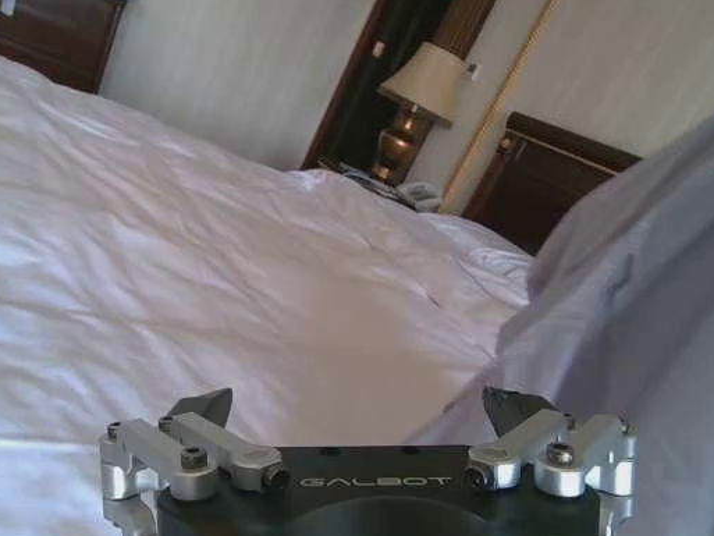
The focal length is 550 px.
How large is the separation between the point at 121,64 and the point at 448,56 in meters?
2.012

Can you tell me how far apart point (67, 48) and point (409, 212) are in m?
2.033

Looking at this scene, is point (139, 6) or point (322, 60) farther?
point (322, 60)

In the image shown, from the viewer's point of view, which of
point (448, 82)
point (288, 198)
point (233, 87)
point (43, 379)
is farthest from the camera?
point (233, 87)

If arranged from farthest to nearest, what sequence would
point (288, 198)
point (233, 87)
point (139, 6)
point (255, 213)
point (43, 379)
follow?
point (233, 87), point (139, 6), point (288, 198), point (255, 213), point (43, 379)

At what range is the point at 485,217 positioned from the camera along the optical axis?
264.1 centimetres

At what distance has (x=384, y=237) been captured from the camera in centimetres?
156.6

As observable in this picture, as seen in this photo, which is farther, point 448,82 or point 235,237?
point 448,82

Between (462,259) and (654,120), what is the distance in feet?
3.578

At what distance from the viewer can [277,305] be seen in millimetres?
876

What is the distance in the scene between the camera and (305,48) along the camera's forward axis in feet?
12.570

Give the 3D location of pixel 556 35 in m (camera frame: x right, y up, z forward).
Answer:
(0.923, 1.082, 2.597)

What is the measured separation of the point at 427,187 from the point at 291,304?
2.002 metres

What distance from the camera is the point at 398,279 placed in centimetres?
130.0

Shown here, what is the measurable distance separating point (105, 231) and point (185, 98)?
10.236ft

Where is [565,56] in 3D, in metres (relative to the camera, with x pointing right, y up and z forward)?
(0.943, 0.958, 2.530)

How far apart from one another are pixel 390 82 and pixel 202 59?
1.419 metres

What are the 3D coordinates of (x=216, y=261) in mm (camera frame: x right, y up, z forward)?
(-231, 11, 889)

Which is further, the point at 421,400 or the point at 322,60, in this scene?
the point at 322,60

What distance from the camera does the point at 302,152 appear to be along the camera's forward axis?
13.802 ft

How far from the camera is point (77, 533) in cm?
38.4

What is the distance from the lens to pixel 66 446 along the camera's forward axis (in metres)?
0.442

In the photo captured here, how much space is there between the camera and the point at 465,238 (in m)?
2.168
